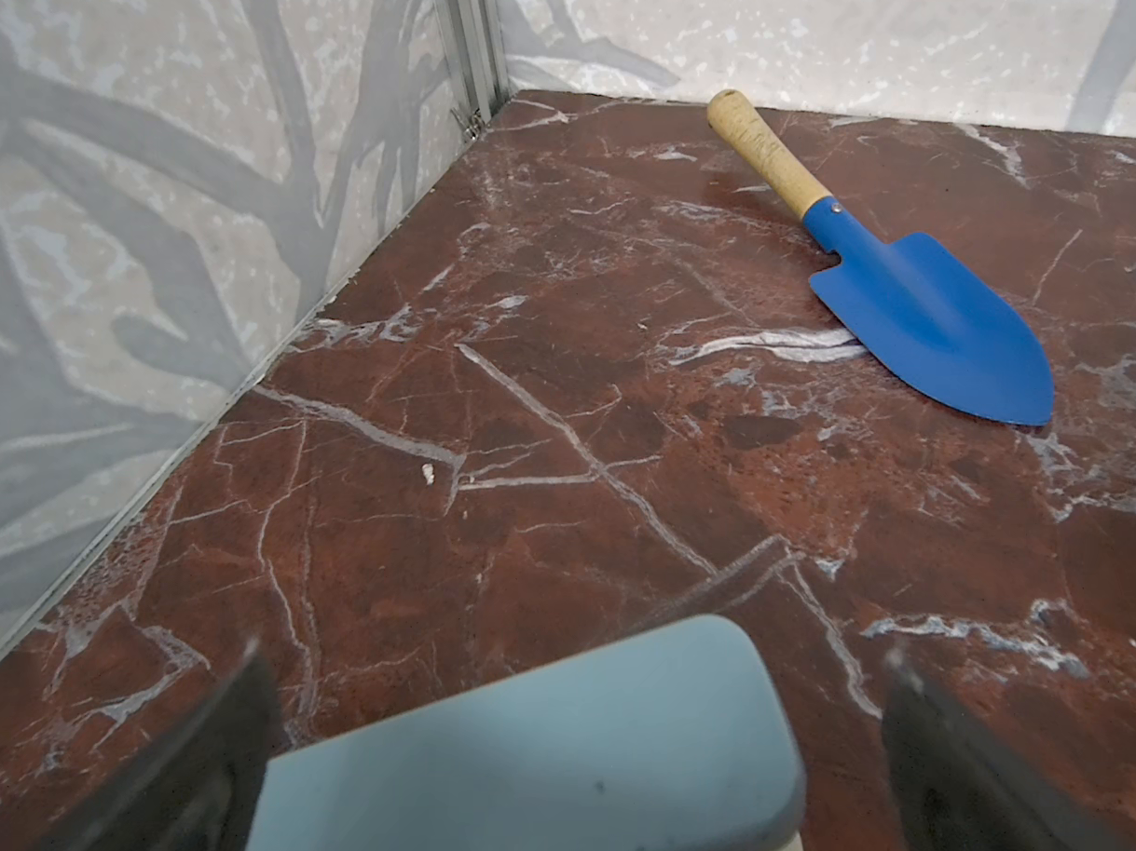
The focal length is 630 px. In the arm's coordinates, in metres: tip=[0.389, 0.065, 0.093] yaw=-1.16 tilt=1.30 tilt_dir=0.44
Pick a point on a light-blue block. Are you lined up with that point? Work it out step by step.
Light-blue block: pixel (525, 769)
Spot straight below the gripper: (580, 760)
Offset right in the image ≈ -0.010 m
Offset up in the image ≈ 0.000 m
Image right, in the arm's axes = (cos(yaw), sin(yaw)) = (cos(-1.16), sin(-1.16)) = (0.399, -0.917)
Image up, in the arm's axes = (-sin(yaw), cos(yaw)) = (0.917, 0.399)
Move = offset right × image right + offset up × image up = -0.010 × (0.399, -0.917) + 0.000 × (0.917, 0.399) = (-0.004, 0.009) m
Target = tip + move = (0.389, 0.065) + (-0.004, 0.009) = (0.385, 0.074) m
Distance to move = √((-0.004)² + 0.009²) = 0.010 m
Lined up (within 0.02 m)? 0.010 < 0.02, so yes
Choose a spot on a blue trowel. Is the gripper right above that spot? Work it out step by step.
Blue trowel: pixel (933, 316)
Spot straight below the gripper: (580, 760)
Offset right in the image ≈ 0.140 m
Offset up in the image ≈ 0.155 m
Image right, in the arm's axes = (cos(yaw), sin(yaw)) = (cos(-1.16), sin(-1.16)) = (0.399, -0.917)
Image up, in the arm's axes = (-sin(yaw), cos(yaw)) = (0.917, 0.399)
Move = offset right × image right + offset up × image up = 0.140 × (0.399, -0.917) + 0.155 × (0.917, 0.399) = (0.198, -0.067) m
Target = tip + move = (0.389, 0.065) + (0.198, -0.067) = (0.587, -0.002) m
Distance to move = √(0.198² + (-0.067)²) = 0.209 m
Lined up (within 0.02 m)? 0.209 ≥ 0.02, so no
